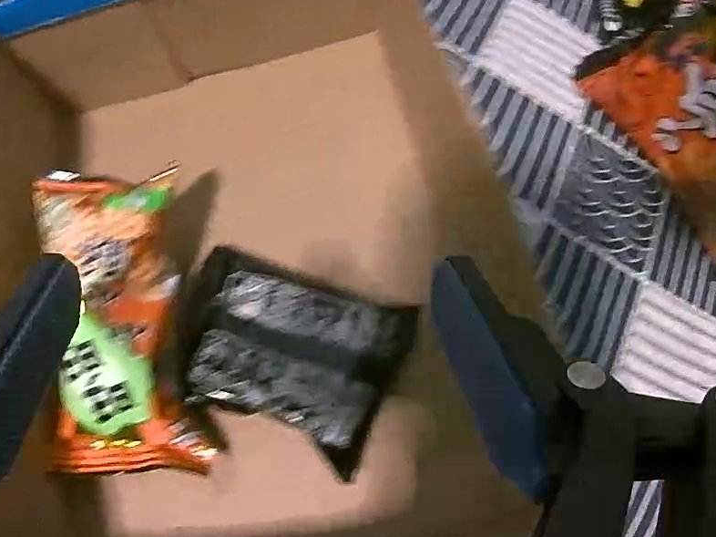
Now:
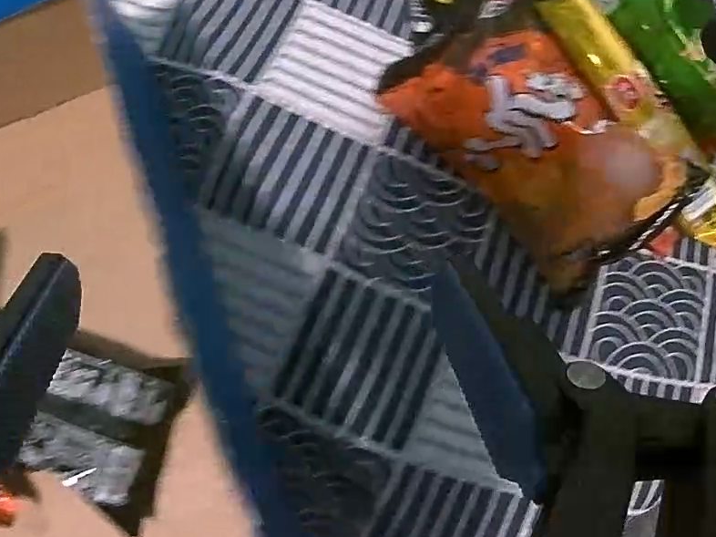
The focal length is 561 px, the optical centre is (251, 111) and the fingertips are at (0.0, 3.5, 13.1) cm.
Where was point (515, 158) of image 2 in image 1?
[696, 139]
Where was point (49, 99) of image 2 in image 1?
[274, 52]
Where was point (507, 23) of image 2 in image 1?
[699, 22]
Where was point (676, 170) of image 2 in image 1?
out of view
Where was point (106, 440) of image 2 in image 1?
[343, 377]
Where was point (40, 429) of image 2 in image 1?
[266, 368]
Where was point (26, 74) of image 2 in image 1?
[265, 20]
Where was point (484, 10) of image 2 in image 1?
[676, 11]
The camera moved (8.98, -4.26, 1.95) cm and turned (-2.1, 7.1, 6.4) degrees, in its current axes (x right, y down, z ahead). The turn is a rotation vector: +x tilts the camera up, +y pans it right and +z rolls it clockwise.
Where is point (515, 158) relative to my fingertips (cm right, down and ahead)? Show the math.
Match in image 1: (696, 139)
Lens distortion: too large to triangulate
Estimated depth ≈ 24.2 cm
Right of the camera ≈ 12.4 cm
Down from the camera ≈ 2.2 cm
From the fingertips = (right, down, depth) - fingertips = (12.4, 2.2, 24.2) - (0.0, 3.5, 13.1) = (12.4, -1.3, 11.1) cm
Between the fingers? no
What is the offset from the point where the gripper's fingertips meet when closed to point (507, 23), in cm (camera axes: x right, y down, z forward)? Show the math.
Match in image 1: (699, 22)
Lens distortion: too large to triangulate
Estimated depth ≈ 24.6 cm
Right of the camera ≈ 12.2 cm
Down from the camera ≈ -4.2 cm
From the fingertips = (right, down, depth) - fingertips = (12.2, -4.2, 24.6) - (0.0, 3.5, 13.1) = (12.2, -7.7, 11.5) cm
Between the fingers? no
